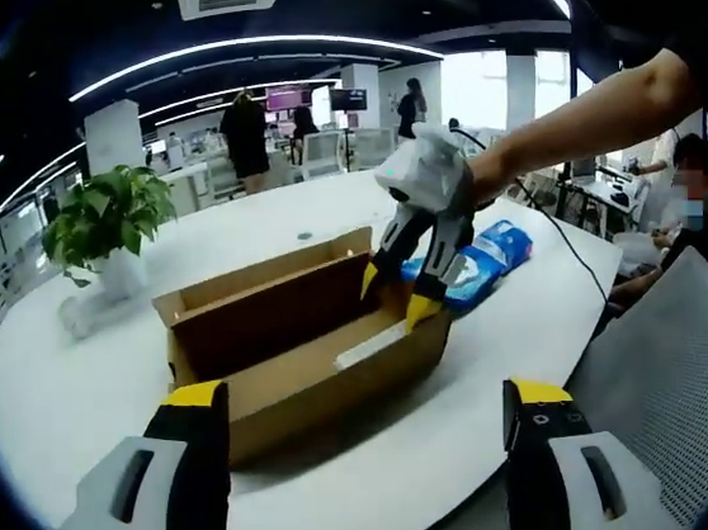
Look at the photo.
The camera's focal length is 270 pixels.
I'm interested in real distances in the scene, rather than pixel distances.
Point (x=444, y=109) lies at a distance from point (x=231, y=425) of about 21.0 ft.
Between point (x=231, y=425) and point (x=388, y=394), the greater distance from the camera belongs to point (x=388, y=394).
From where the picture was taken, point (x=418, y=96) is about 9.7 ft away.
